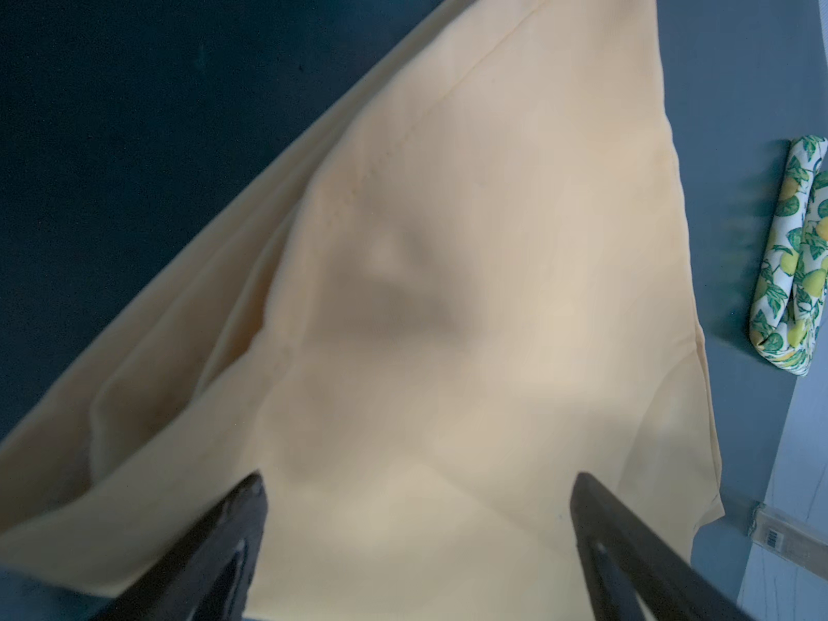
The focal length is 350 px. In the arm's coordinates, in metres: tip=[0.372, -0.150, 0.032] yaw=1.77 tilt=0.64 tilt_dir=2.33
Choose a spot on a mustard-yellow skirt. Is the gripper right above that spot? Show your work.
Mustard-yellow skirt: at (462, 268)
Spot straight below the gripper: (374, 456)
Gap right in the picture ≈ 0.034 m
Gap up in the picture ≈ 0.056 m
Picture right, in the arm's axes = (cos(yaw), sin(yaw)) = (cos(1.77), sin(1.77)) = (-0.198, 0.980)
Picture up, in the arm's axes = (-sin(yaw), cos(yaw)) = (-0.980, -0.198)
Move = gap right × picture right + gap up × picture up = 0.034 × (-0.198, 0.980) + 0.056 × (-0.980, -0.198) = (-0.062, 0.022) m
Target = tip + move = (0.372, -0.150) + (-0.062, 0.022) = (0.310, -0.128) m
Length of the move = √((-0.062)² + 0.022²) = 0.066 m
Lined up (within 0.02 m)? 0.066 ≥ 0.02, so no
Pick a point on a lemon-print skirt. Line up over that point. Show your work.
Lemon-print skirt: at (795, 257)
Spot straight below the gripper: (374, 456)
Gap right in the picture ≈ 0.405 m
Gap up in the picture ≈ 0.054 m
Picture right, in the arm's axes = (cos(yaw), sin(yaw)) = (cos(1.77), sin(1.77)) = (-0.198, 0.980)
Picture up, in the arm's axes = (-sin(yaw), cos(yaw)) = (-0.980, -0.198)
Move = gap right × picture right + gap up × picture up = 0.405 × (-0.198, 0.980) + 0.054 × (-0.980, -0.198) = (-0.133, 0.386) m
Target = tip + move = (0.372, -0.150) + (-0.133, 0.386) = (0.239, 0.236) m
Length of the move = √((-0.133)² + 0.386²) = 0.408 m
Lined up to begin with (within 0.02 m)? 0.408 ≥ 0.02, so no
